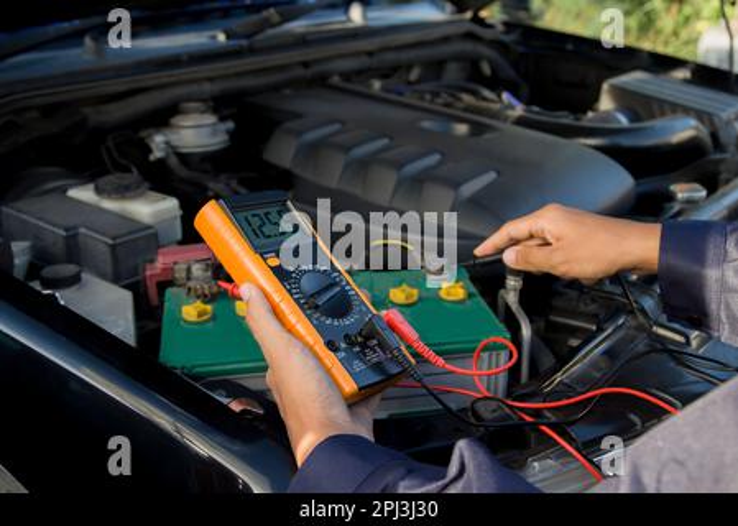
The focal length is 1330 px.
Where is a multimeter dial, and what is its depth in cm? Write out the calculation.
Location: (324, 293)
Endpoints: (293, 275), (352, 311)
Size in the image = √((352 - 293)² + (311 - 275)²) = 69 px
True size ≈ 5.1 cm
Distance from the camera = focal length × true size / size in the image = 1330 × 5.1 / 69 = 98.3 cm
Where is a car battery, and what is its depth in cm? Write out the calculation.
Location: (400, 290)
Endpoints: (163, 336), (508, 336)
Size in the image = 508 - 163 = 345 px
True size ≈ 27.2 cm
Distance from the camera = focal length × true size / size in the image = 1330 × 27.2 / 345 = 104.9 cm
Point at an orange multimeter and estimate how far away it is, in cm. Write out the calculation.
Location: (304, 291)
Endpoints: (219, 201), (392, 383)
Size in the image = √((392 - 219)² + (383 - 201)²) = 251 px
True size ≈ 18.4 cm
Distance from the camera = focal length × true size / size in the image = 1330 × 18.4 / 251 = 97.5 cm
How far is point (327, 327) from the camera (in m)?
0.97
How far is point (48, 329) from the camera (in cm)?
95.0
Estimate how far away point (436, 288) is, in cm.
111.7
